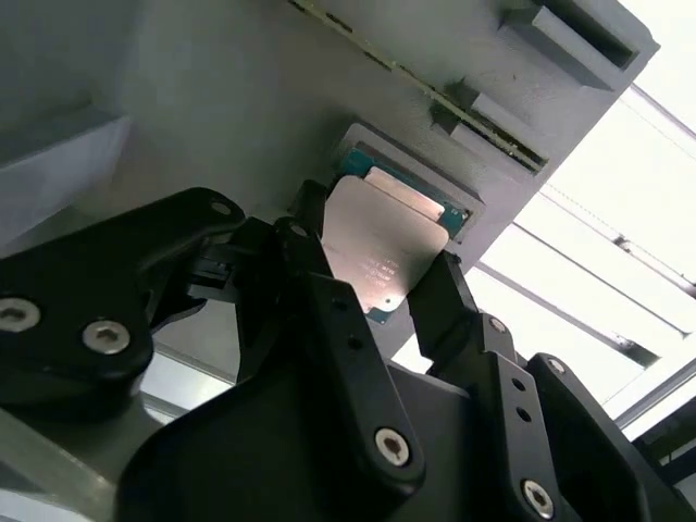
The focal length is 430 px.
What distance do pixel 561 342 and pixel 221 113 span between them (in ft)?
0.601

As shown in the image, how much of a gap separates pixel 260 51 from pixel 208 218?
2.83 inches

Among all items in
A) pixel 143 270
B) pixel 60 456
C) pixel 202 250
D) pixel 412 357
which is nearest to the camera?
pixel 60 456

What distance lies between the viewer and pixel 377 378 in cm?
7.3

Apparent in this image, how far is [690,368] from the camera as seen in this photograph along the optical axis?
213 mm

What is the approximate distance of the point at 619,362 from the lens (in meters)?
0.214

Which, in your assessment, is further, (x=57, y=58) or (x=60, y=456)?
(x=57, y=58)

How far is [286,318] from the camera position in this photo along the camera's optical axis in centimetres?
9.0

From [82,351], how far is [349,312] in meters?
0.046

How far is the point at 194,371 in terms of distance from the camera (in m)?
0.218

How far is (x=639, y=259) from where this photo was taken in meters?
0.186

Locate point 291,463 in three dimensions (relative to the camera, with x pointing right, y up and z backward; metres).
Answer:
(-0.008, -0.030, -0.062)

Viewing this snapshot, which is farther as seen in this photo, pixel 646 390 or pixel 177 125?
pixel 646 390

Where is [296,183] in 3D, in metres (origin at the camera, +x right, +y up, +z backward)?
(-0.019, 0.029, -0.164)

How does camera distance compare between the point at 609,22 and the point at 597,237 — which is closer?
the point at 609,22

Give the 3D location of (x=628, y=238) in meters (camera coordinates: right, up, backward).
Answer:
(0.120, 0.009, -0.181)

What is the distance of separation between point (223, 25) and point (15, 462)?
132 millimetres

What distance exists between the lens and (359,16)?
0.136 metres

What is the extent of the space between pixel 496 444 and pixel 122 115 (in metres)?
0.155

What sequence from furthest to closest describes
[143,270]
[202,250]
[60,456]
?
[202,250]
[143,270]
[60,456]

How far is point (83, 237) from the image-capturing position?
78 mm

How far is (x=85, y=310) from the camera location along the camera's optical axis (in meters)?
0.065

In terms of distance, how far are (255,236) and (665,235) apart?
0.173 meters
